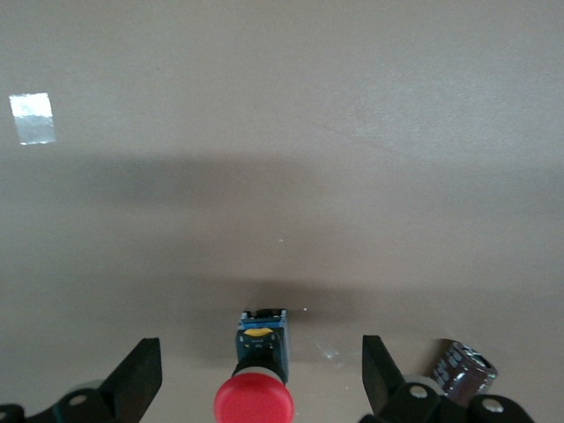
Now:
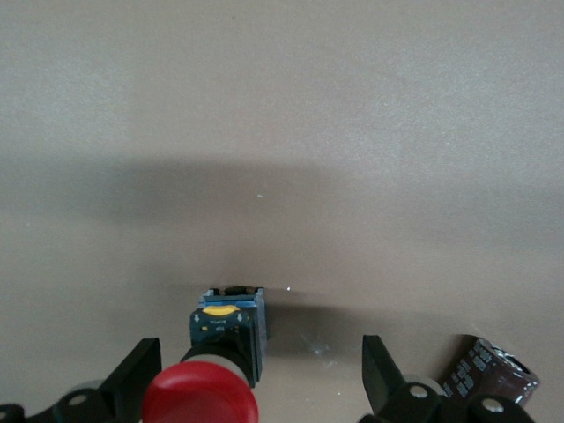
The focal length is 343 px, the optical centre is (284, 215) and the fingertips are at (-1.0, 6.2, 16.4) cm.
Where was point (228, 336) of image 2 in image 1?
[266, 351]
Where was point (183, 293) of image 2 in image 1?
[224, 316]
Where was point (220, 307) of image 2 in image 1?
[258, 330]
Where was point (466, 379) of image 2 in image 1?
[444, 373]
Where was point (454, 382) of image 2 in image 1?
[435, 376]
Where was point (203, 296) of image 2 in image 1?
[240, 319]
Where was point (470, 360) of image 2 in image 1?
[446, 359]
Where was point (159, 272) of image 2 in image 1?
[204, 299]
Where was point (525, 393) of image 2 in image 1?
[486, 384]
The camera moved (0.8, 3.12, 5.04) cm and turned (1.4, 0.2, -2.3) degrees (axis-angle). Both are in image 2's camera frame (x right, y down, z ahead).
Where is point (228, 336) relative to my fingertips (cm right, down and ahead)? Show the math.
In image 1: (266, 351)
Lens distortion: small
Without the rotation = (266, 351) rotated by (-1.4, -0.2, 2.3) degrees = (259, 360)
Shift in x = 259 - 228 = 31 px
Pixels from centre = 259 - 284 = -25 px
Depth = (focal length × move right - pixels from centre × move ahead) / shift = (343 × 0.8 - (-25) × 5.04) / 31 = (274.4 - (-126)) / 31 = 400.4 / 31 = 12.9 cm
Right of the camera = (x - centre x) × depth / focal length = (228 - 284) × 12.9 / 343 = -2.1 cm
Down from the camera = (y - centre y) × depth / focal length = (336 - 215) × 12.9 / 343 = 4.6 cm
From the fingertips = (right, down, depth) - fingertips = (-2.1, 4.6, 12.9) - (-1.0, 6.2, 16.4) = (-1.1, -1.6, -3.5) cm
Would the fingertips close on that exact spot? no
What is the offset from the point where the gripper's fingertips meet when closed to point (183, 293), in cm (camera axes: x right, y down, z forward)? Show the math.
In image 1: (224, 316)
Lens distortion: small
Without the rotation = (224, 316) rotated by (-1.4, -0.2, 2.3) degrees = (218, 323)
Shift in x = 218 - 183 = 35 px
Pixels from centre = 218 - 284 = -66 px
Depth = (focal length × move right - pixels from centre × move ahead) / shift = (343 × 0.8 - (-66) × 5.04) / 35 = (274.4 - (-332.64)) / 35 = 607.04 / 35 = 17.3 cm
Right of the camera = (x - centre x) × depth / focal length = (183 - 284) × 17.3 / 343 = -5.1 cm
Down from the camera = (y - centre y) × depth / focal length = (293 - 215) × 17.3 / 343 = 3.9 cm
From the fingertips = (right, down, depth) - fingertips = (-5.1, 3.9, 17.3) - (-1.0, 6.2, 16.4) = (-4.1, -2.3, 0.9) cm
Would the fingertips close on that exact spot? no
